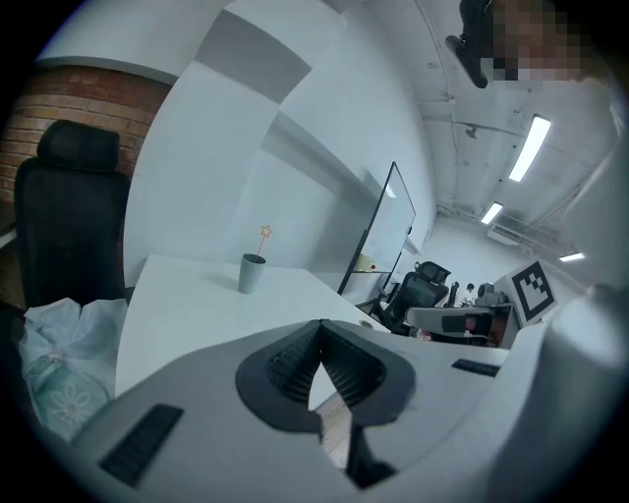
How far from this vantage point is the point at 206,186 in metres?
0.436

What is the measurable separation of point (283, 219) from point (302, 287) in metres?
0.450

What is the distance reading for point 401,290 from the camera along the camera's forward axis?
126.8cm

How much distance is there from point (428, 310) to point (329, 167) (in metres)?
1.048

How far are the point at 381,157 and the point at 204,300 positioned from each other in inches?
57.45

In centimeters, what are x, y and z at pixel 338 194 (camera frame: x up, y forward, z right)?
(44.1, 111.2, 17.7)

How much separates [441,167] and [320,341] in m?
3.704

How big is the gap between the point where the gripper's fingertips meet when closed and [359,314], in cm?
57.9

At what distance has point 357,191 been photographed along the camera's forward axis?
1.242m

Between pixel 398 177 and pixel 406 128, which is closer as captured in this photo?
pixel 398 177

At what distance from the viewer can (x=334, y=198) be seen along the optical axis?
110.4cm

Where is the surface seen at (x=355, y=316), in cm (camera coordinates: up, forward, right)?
(-28.0, 58.0, 16.4)

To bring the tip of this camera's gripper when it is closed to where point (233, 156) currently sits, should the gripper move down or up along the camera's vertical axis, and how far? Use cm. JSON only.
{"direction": "up", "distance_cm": 39.9}

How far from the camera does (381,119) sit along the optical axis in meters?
0.912

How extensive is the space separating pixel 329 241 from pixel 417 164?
1.754m

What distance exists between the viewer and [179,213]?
1.330 feet

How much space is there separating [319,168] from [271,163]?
34.1cm

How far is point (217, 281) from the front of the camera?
1.439 ft

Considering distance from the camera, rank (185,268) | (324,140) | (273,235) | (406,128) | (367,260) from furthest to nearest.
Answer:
(406,128), (367,260), (273,235), (324,140), (185,268)

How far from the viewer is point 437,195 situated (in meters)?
3.210

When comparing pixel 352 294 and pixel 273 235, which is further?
pixel 352 294

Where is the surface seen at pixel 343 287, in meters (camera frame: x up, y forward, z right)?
(-0.270, 1.046, 0.199)

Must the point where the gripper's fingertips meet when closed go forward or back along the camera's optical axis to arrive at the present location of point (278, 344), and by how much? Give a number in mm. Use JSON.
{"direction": "back", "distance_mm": 42}

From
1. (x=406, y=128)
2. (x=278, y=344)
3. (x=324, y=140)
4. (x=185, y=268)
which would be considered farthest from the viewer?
(x=406, y=128)

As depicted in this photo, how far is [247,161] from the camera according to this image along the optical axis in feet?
1.614

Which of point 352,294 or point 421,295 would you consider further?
point 352,294

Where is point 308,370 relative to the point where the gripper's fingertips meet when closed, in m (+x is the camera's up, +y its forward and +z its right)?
(-0.025, -0.029, -0.013)
